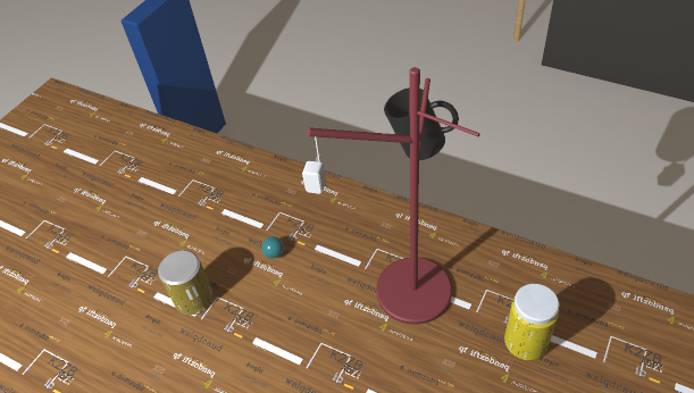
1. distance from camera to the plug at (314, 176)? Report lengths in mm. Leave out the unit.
864
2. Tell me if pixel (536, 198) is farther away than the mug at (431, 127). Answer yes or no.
Yes
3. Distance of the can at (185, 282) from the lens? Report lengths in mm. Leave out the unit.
1124
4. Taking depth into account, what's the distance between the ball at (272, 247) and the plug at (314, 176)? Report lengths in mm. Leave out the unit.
411
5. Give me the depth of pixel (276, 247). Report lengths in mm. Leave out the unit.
1246
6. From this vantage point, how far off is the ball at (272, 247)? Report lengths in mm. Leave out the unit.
1243
